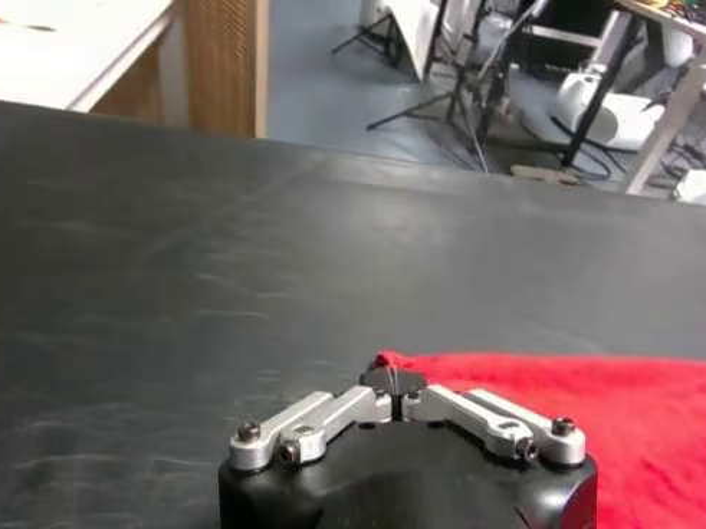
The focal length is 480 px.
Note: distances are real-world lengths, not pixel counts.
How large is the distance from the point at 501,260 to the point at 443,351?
9.7 centimetres

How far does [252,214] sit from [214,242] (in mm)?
36

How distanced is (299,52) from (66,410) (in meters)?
2.939

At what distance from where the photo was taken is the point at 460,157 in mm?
2138

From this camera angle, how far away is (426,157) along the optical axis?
208.8 cm

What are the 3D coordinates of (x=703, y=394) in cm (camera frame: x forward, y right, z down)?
(24.1, 18.6, 6.9)

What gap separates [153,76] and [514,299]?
802 millimetres

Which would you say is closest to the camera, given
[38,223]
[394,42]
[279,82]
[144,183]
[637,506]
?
[637,506]

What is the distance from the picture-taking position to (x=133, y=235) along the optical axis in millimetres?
274

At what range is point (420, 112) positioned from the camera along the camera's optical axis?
243.3cm

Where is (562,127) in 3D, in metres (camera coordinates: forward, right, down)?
(2.692, 1.215, -0.792)

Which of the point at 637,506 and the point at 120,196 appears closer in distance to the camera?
the point at 637,506

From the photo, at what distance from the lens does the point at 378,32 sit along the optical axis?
3.226 m

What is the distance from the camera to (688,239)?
1.249 feet

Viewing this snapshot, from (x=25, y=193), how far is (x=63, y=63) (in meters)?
0.225

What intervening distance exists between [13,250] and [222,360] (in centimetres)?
12.9

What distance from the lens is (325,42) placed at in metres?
3.026

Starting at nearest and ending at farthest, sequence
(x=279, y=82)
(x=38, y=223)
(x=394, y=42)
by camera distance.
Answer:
(x=38, y=223), (x=279, y=82), (x=394, y=42)

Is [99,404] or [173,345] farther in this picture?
[173,345]

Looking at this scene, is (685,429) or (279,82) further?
(279,82)

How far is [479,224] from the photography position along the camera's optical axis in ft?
1.125

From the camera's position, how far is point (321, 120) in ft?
7.207

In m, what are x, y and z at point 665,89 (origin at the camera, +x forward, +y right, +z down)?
(2.555, 1.733, -0.969)
